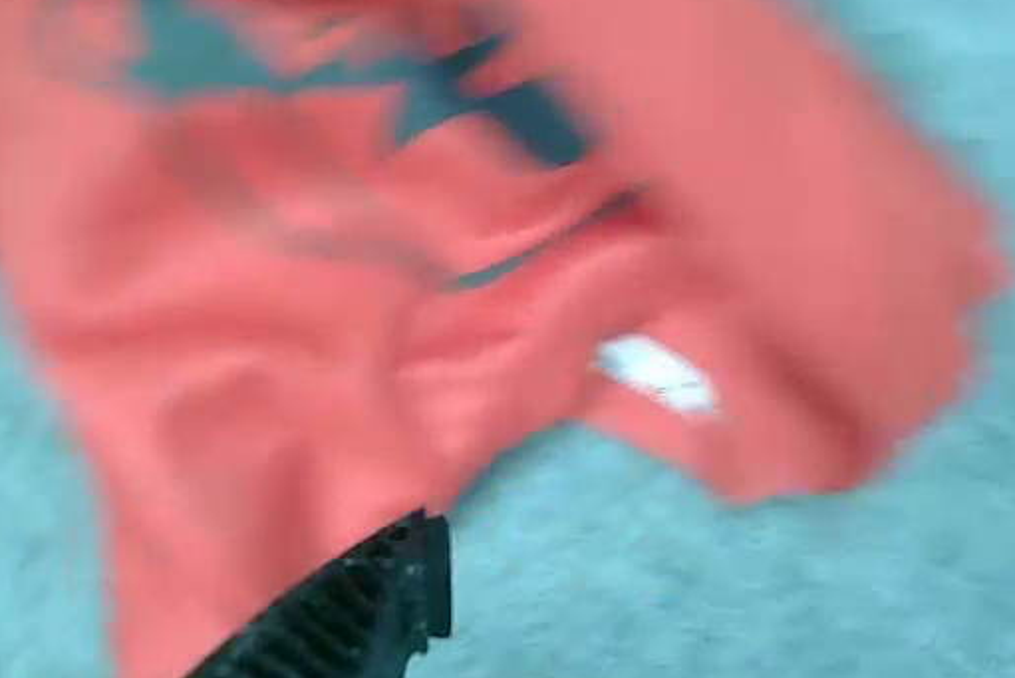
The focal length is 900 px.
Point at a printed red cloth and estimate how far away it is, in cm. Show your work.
Location: (386, 293)
Opposite edges: (21, 333), (853, 64)
Apparent size = √((853 - 21)² + (333 - 64)²) = 874 px
True size ≈ 20.9 cm
Distance = focal length · true size / apparent size = 900 · 20.9 / 874 = 21.5 cm
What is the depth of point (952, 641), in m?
0.273
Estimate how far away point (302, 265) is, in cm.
21.9
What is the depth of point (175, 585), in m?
0.252
